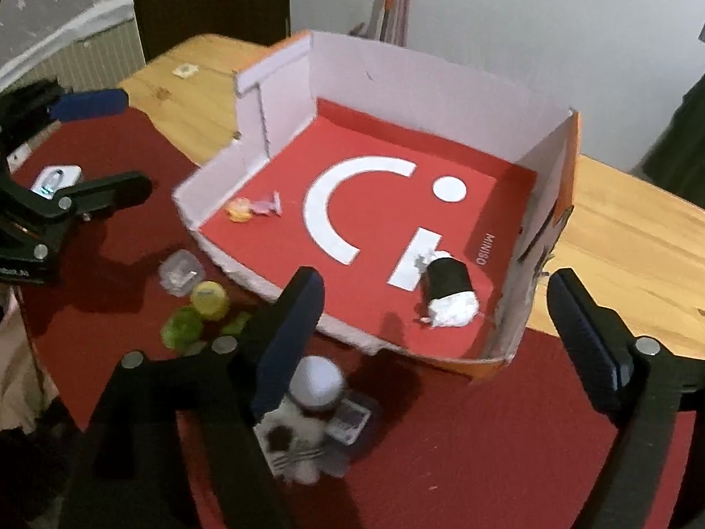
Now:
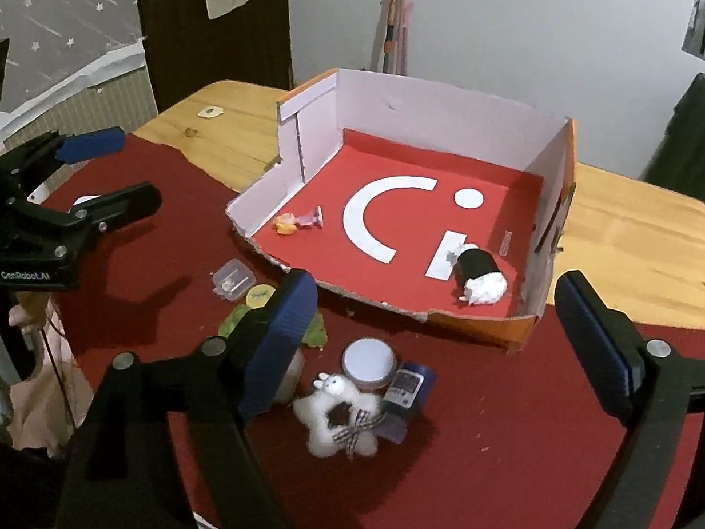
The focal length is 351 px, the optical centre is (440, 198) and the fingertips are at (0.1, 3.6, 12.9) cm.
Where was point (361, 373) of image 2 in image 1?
[304, 395]
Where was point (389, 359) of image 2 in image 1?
[336, 383]
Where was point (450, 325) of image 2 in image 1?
[407, 354]
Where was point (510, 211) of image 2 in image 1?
[495, 209]
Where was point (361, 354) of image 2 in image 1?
[305, 374]
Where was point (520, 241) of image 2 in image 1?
[502, 246]
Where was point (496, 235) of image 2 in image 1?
[476, 237]
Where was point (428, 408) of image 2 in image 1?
[372, 445]
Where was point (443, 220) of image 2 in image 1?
[417, 214]
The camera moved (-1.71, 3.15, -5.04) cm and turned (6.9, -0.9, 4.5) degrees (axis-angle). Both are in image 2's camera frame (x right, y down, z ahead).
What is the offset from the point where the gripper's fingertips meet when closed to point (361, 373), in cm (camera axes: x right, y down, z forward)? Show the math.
Same point in image 1: (304, 395)
Lens distortion: too large to triangulate
Estimated depth ≈ 22.1 cm
Right of the camera ≈ -5.6 cm
Down from the camera ≈ 12.3 cm
From the fingertips = (right, down, depth) - fingertips = (-5.6, 12.3, 22.1) - (0.1, 3.6, 12.9) = (-5.7, 8.7, 9.2) cm
If I closed now, would that point be between the fingertips? no
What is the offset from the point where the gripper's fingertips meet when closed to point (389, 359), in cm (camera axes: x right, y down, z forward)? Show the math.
Same point in image 1: (336, 383)
Lens distortion: too large to triangulate
Estimated depth ≈ 23.3 cm
Right of the camera ≈ -3.7 cm
Down from the camera ≈ 11.7 cm
From the fingertips = (right, down, depth) - fingertips = (-3.7, 11.7, 23.3) - (0.1, 3.6, 12.9) = (-3.8, 8.1, 10.4) cm
If I closed now, would that point be between the fingertips? no
